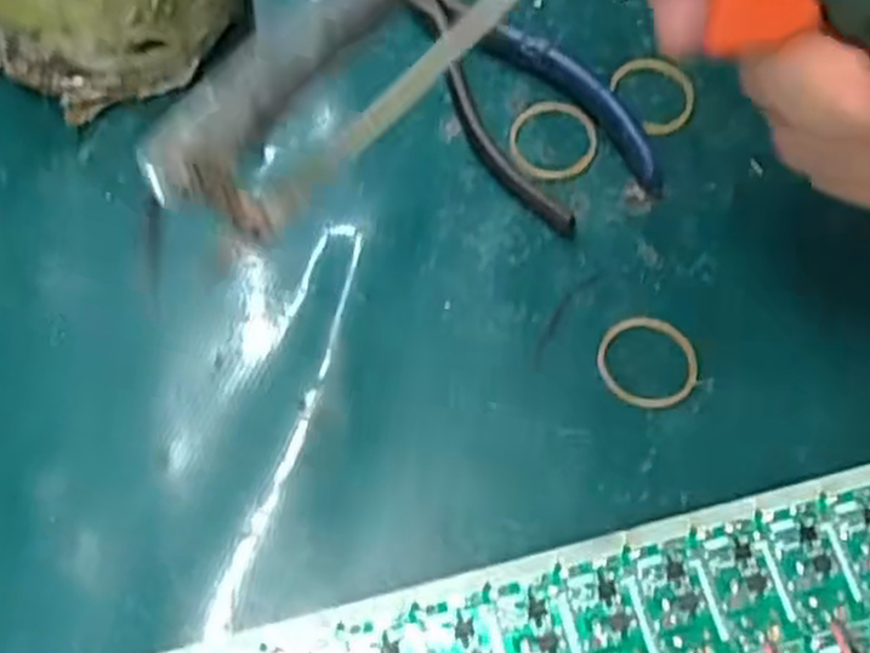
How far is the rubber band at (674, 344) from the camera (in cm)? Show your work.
Endpoints: (595, 364), (699, 364)
Actual size ≈ 3.1 cm
Size in the image = 699 − 595 = 104 px
Focal length ≈ 940 px
Distance = focal length × actual size ÷ size in the image = 940 × 3.1 ÷ 104 = 28.0 cm
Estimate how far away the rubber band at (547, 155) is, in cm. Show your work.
Endpoints: (507, 141), (599, 141)
Actual size ≈ 3.1 cm
Size in the image = 599 − 507 = 92 px
Distance = focal length × actual size ÷ size in the image = 940 × 3.1 ÷ 92 = 31.7 cm
